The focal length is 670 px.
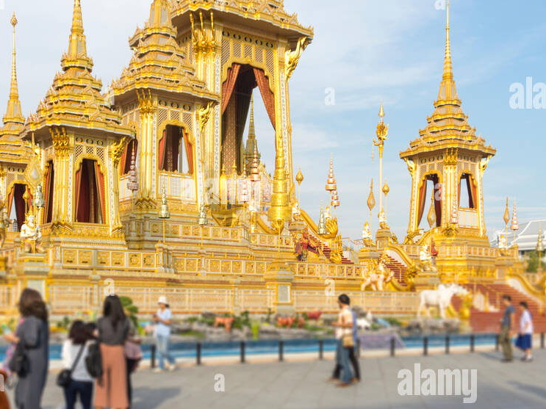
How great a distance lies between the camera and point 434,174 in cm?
3970

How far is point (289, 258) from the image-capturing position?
29096 mm

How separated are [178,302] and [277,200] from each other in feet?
38.7

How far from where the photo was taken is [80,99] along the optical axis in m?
24.5

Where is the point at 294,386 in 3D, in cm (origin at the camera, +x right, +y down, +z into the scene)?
(41, 351, 1295)

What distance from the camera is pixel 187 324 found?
67.1 feet

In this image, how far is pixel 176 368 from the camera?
1541 centimetres

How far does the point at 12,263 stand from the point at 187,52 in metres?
19.1

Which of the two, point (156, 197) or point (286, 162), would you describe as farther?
point (286, 162)

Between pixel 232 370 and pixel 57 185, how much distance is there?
1160 centimetres

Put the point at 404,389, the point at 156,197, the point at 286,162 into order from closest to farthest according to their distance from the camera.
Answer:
the point at 404,389, the point at 156,197, the point at 286,162

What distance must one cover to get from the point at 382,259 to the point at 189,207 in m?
10.1

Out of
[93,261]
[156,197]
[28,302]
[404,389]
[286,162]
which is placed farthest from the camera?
[286,162]

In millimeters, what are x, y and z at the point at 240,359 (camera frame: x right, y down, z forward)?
(-812, 3882, 16759)

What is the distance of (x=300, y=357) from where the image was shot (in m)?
17.9

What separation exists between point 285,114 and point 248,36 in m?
4.48

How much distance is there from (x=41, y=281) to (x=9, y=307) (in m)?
1.42

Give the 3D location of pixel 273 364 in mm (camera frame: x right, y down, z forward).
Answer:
(-4, 3927, 16460)

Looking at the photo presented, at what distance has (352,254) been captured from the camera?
36.5 metres

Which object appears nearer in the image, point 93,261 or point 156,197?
point 93,261

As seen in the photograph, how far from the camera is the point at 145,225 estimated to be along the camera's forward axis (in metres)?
27.5

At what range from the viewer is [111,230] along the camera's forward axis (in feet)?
78.7

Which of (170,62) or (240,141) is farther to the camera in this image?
(240,141)
